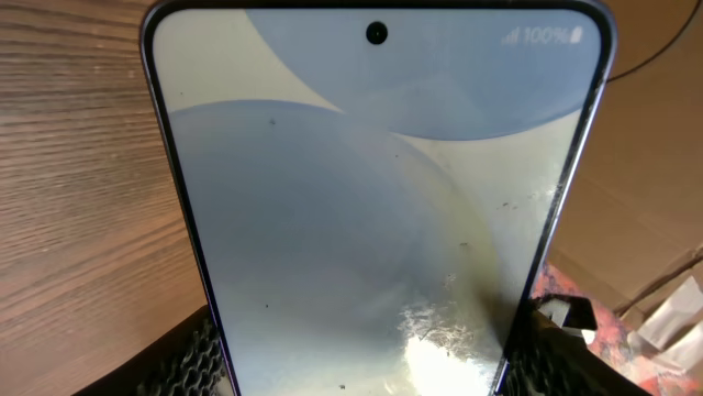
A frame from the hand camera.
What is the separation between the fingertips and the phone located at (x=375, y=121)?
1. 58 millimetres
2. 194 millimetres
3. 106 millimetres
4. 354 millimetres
1
